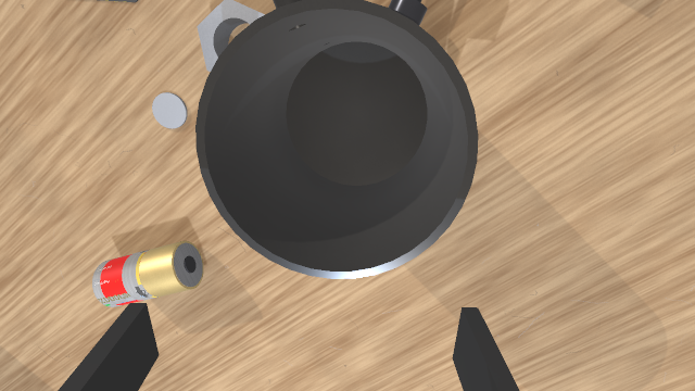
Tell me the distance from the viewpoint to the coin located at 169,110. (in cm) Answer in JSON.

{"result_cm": 22.5}

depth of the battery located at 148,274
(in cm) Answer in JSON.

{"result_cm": 22.9}

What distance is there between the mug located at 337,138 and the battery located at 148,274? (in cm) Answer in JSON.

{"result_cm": 14.8}

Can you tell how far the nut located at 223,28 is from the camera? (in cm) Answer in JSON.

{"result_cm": 19.7}

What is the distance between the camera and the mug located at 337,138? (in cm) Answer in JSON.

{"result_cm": 21.9}

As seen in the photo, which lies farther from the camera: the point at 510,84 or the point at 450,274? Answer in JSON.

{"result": "point at 450,274"}

